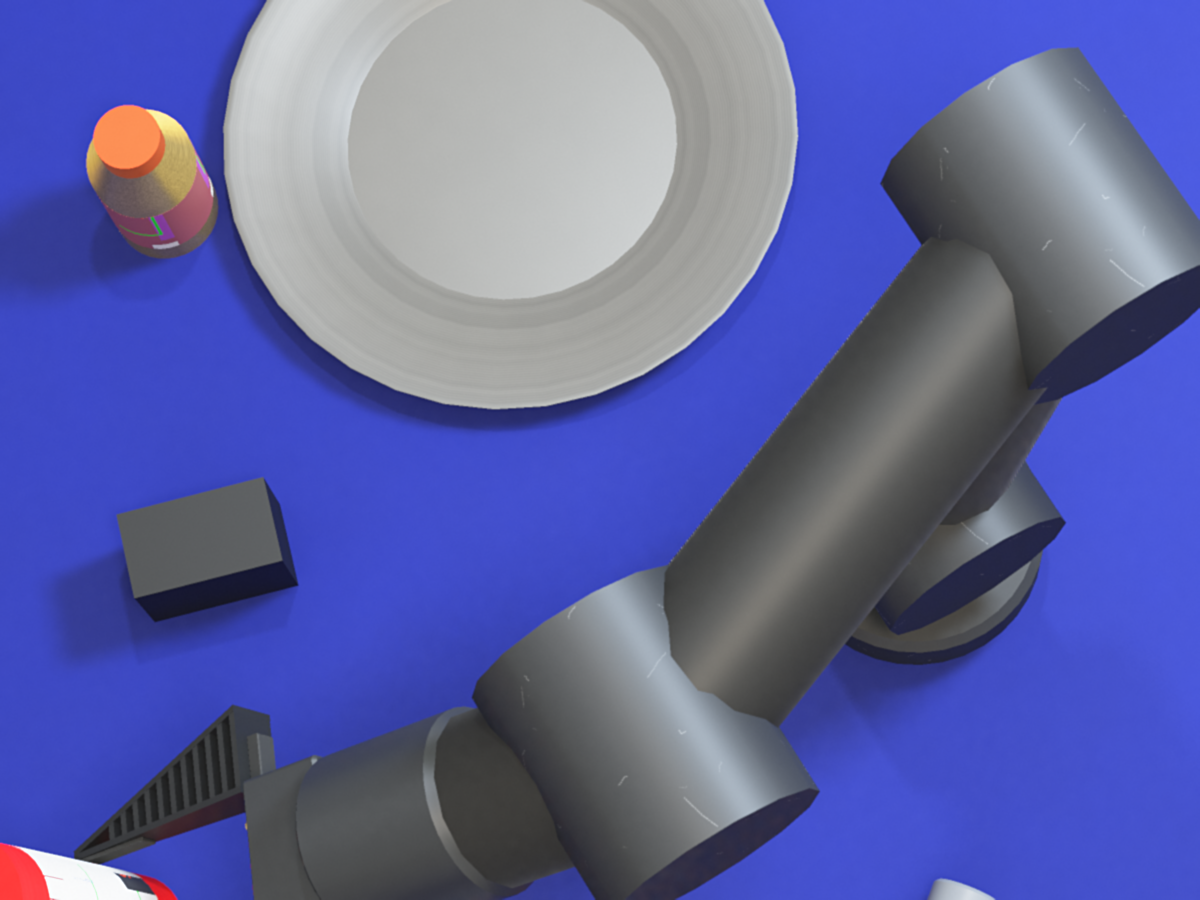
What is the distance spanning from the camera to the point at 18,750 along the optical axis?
1.670 m

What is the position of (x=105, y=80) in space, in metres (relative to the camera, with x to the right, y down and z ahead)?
(-0.236, -0.176, 1.753)

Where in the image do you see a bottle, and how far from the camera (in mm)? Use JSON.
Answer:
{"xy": [151, 182], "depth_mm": 1651}

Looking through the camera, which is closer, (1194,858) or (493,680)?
(493,680)

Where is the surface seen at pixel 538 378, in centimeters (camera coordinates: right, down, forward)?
(-2.8, -3.3, 168.4)

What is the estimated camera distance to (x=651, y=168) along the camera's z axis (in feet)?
5.639

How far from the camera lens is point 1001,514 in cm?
152.1

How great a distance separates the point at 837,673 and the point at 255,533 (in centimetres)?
26.8

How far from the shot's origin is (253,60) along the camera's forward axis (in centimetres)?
173.3

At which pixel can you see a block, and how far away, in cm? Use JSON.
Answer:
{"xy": [207, 550], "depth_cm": 163.7}

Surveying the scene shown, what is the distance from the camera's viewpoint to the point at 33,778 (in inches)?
65.61

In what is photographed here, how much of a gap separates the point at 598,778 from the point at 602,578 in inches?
15.71

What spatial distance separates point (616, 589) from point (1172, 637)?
436 millimetres

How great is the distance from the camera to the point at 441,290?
1.709m

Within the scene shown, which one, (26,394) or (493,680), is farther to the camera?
(26,394)

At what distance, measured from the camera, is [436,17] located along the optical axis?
174.6 cm

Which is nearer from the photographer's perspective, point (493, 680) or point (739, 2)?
point (493, 680)

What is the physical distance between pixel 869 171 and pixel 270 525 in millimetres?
327

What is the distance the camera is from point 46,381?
5.629ft
